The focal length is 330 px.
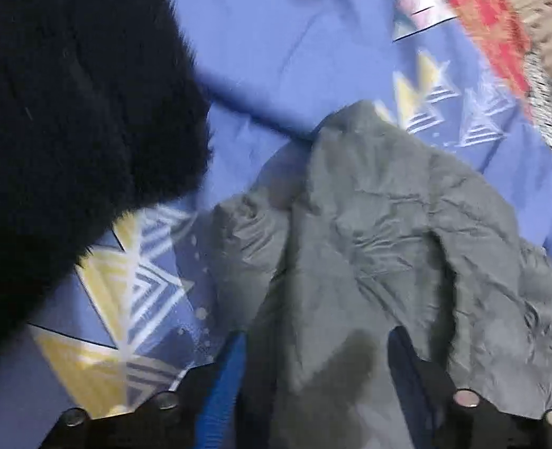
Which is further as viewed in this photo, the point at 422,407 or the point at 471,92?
the point at 471,92

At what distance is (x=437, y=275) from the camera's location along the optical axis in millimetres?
153

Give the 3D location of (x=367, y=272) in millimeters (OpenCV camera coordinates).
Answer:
(42, 22, 145)

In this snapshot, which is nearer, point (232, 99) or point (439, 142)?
point (232, 99)

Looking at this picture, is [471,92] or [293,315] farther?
[471,92]

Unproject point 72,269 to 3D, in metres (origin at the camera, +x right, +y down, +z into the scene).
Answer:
(-0.096, 0.018, 0.130)

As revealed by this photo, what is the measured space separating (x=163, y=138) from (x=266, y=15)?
13.9 centimetres

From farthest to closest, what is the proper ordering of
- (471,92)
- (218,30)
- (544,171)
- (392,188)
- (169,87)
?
1. (544,171)
2. (471,92)
3. (218,30)
4. (392,188)
5. (169,87)

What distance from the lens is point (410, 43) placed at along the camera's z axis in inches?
9.88

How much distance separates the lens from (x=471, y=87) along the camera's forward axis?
28.3 cm

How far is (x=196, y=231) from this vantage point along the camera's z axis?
6.69 inches

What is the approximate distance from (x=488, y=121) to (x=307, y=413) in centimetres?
35.9

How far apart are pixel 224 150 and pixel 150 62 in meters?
0.084

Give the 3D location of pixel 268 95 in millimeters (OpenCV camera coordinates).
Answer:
(-6, -87, 207)

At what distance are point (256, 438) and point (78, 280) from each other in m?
0.112

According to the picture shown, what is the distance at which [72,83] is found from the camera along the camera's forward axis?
9.1 centimetres

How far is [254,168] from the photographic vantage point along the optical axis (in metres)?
0.204

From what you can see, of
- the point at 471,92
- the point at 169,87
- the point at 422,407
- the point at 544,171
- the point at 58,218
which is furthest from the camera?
the point at 544,171

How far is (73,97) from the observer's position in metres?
0.092

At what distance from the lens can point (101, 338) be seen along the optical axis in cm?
12.6

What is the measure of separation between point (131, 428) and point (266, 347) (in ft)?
0.233

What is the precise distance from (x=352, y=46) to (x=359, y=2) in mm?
44

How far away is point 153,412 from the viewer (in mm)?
67
